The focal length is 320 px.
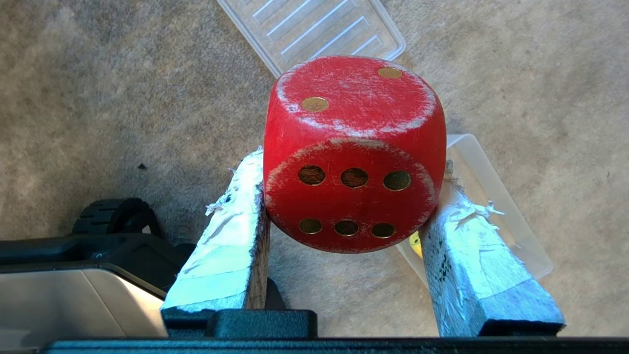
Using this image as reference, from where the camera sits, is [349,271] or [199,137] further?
[349,271]

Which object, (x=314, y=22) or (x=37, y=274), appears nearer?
(x=37, y=274)

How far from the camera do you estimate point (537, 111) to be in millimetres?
491

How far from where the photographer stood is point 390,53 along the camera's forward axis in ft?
1.512

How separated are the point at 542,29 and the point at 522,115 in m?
0.123

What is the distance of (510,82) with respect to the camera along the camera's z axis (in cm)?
47.9

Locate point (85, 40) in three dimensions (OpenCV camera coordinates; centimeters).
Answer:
(-35.0, -20.8, 47.9)

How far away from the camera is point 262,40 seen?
469 millimetres

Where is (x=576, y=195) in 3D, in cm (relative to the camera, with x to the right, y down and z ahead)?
(43.2, 3.0, 52.7)

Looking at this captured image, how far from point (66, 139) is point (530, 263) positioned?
777 millimetres

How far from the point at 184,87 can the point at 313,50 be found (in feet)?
0.681

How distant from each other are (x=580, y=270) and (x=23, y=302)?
80.9cm

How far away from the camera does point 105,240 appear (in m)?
0.361

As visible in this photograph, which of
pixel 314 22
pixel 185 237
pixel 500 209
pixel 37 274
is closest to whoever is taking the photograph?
pixel 37 274

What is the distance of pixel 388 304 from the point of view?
58.7cm

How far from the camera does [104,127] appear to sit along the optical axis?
513 mm

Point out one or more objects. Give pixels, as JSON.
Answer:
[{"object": "clear plastic box", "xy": [491, 196]}, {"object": "scuffed red wooden die", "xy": [354, 152]}]

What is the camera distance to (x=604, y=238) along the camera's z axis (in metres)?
0.550
